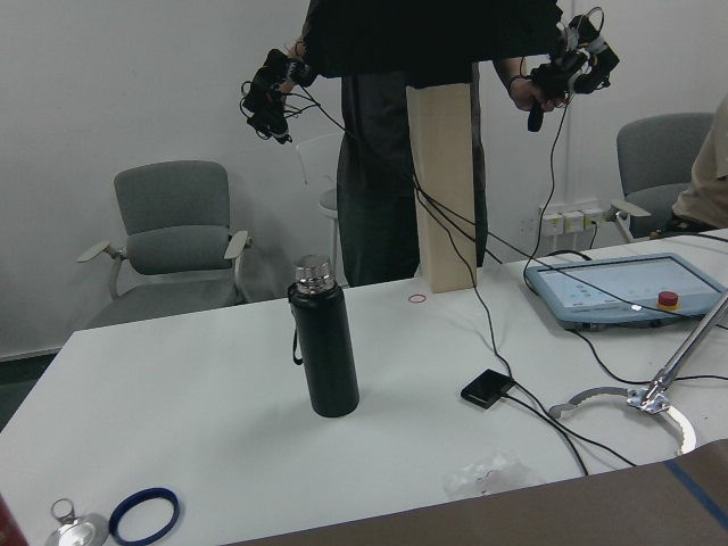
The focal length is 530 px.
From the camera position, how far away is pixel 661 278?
880 millimetres

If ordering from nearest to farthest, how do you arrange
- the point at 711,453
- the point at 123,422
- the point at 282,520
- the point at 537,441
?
the point at 711,453 → the point at 282,520 → the point at 537,441 → the point at 123,422

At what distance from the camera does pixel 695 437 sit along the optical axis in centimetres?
57.5

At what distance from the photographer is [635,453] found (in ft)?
1.84

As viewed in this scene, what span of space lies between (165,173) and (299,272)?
4.835 ft

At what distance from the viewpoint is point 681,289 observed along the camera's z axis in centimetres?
84.7

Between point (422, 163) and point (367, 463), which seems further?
point (422, 163)

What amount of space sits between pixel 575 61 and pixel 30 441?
39.85 inches

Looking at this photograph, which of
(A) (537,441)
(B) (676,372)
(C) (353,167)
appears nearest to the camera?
(A) (537,441)

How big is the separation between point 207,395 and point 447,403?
1.146 ft

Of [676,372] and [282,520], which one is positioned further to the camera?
[676,372]

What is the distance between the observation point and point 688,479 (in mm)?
436

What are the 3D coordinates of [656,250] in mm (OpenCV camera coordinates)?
(556, -47, 1003)

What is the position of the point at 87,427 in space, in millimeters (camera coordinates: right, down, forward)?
(-393, 216, 748)

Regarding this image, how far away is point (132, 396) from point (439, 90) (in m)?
0.69

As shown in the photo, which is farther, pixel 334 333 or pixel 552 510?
pixel 334 333

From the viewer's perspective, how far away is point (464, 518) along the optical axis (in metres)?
0.43

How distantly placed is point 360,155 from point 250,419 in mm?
702

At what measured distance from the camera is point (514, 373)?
0.74m

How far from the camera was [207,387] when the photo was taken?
794 mm

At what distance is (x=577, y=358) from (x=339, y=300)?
1.215 feet

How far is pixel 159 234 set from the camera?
6.382ft

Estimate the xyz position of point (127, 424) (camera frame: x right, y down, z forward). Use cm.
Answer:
(-33.8, 21.4, 75.5)
